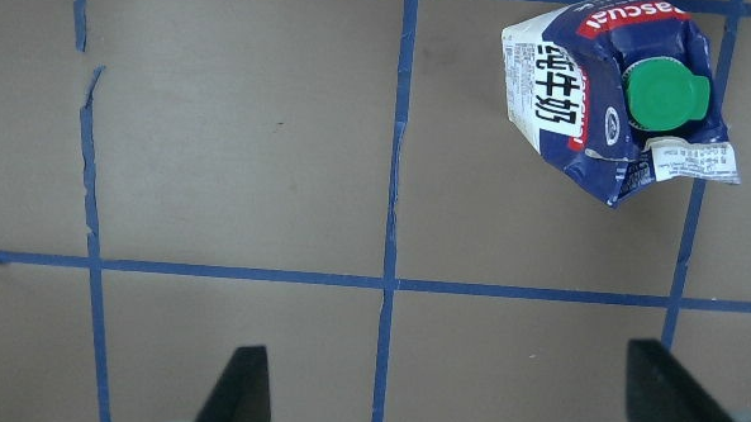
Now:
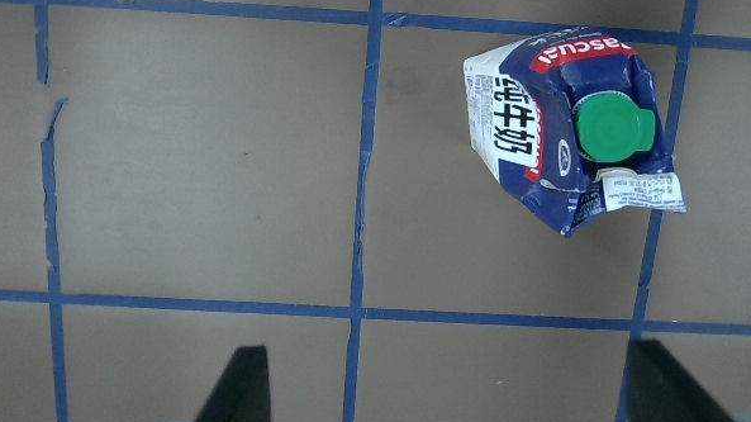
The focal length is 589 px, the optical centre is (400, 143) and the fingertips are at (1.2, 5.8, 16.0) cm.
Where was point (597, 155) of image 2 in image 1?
[647, 124]
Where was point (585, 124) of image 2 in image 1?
[636, 92]
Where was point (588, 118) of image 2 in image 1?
[638, 85]
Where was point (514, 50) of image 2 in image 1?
[559, 16]
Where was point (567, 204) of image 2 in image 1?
[615, 174]
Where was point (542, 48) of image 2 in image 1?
[590, 13]
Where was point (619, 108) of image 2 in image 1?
[672, 75]
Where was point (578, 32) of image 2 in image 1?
out of view
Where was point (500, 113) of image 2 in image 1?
[542, 82]
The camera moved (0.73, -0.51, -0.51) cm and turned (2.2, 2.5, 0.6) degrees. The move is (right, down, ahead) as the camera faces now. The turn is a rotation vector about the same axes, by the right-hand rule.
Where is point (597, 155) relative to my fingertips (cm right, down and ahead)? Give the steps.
In image 1: (647, 124)
Lens distortion: small
With the camera's turn undone = (647, 124) rotated by (-2.2, -2.5, -0.6) degrees = (617, 144)
Disparity in x = 617 - 597 = 20 px
Pixels from centre = 617 - 400 = 217 px
Depth = (focal length * move right - pixels from centre * move ahead) / disparity = (589 * 0.73 - 217 * (-0.51)) / 20 = (429.97 - (-110.67)) / 20 = 540.64 / 20 = 27.0 cm
Right of the camera = (x - centre x) * depth / focal length = (597 - 400) * 27.0 / 589 = 9.0 cm
Down from the camera = (y - centre y) * depth / focal length = (155 - 143) * 27.0 / 589 = 0.6 cm
Offset = (right, down, depth) - fingertips = (9.0, 0.6, 27.0) - (1.2, 5.8, 16.0) = (7.8, -5.2, 11.0) cm
Between the fingers? no
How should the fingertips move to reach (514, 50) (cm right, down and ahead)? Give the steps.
In image 1: (559, 16)
Lens distortion: small
With the camera's turn undone = (559, 16) rotated by (-2.2, -2.5, -0.6) degrees = (529, 39)
Disparity in x = 529 - 514 = 15 px
Pixels from centre = 529 - 400 = 129 px
Depth = (focal length * move right - pixels from centre * move ahead) / disparity = (589 * 0.73 - 129 * (-0.51)) / 15 = (429.97 - (-65.79)) / 15 = 495.76 / 15 = 33.1 cm
Right of the camera = (x - centre x) * depth / focal length = (514 - 400) * 33.1 / 589 = 6.4 cm
Down from the camera = (y - centre y) * depth / focal length = (50 - 143) * 33.1 / 589 = -5.2 cm
Offset = (right, down, depth) - fingertips = (6.4, -5.2, 33.1) - (1.2, 5.8, 16.0) = (5.2, -11.0, 17.1) cm
Between the fingers? no
